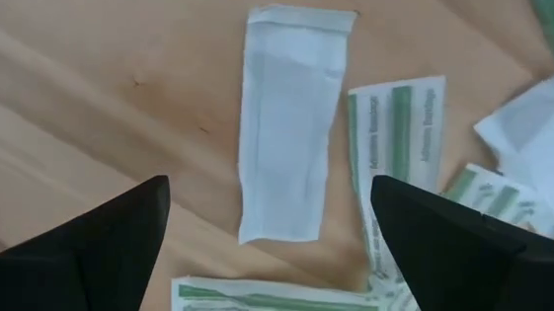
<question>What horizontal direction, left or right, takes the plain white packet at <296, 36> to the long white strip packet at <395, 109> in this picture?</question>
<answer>Right.</answer>
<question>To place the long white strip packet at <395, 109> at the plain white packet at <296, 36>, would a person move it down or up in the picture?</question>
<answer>Up.</answer>
